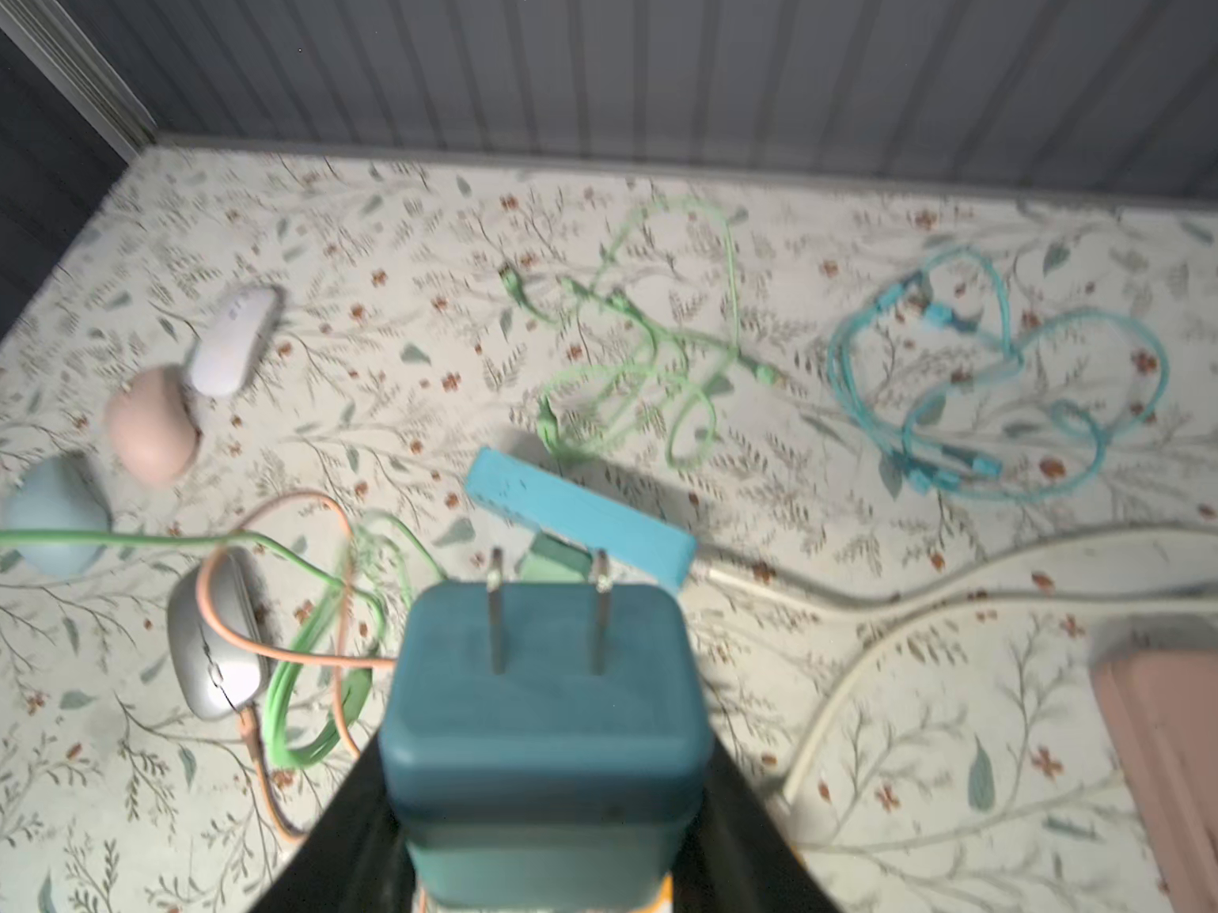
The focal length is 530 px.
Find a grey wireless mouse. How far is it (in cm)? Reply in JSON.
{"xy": [219, 672], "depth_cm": 36.3}
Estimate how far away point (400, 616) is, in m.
0.383
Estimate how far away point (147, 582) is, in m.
0.422
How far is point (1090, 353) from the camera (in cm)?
38.6
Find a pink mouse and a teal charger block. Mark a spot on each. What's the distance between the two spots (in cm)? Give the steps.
Pink mouse: at (150, 429), depth ≈ 44.5 cm
Teal charger block: at (546, 765), depth ≈ 6.5 cm
Difference across the image ≈ 33.7 cm
Depth difference = 44.5 - 6.5 = 38.0 cm
Total distance = sqrt(difference across the image^2 + depth difference^2) = sqrt(33.7^2 + 38.0^2) = 50.8 cm
